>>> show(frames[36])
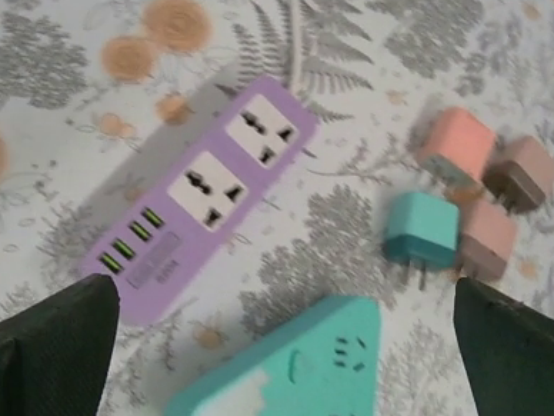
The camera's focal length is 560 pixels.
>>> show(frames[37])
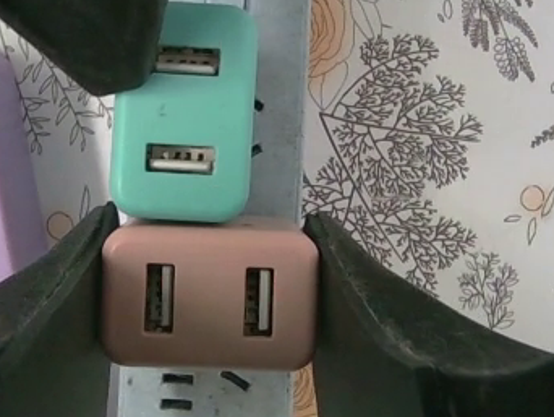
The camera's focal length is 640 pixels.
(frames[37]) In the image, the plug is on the left.
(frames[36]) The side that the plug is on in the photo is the right.
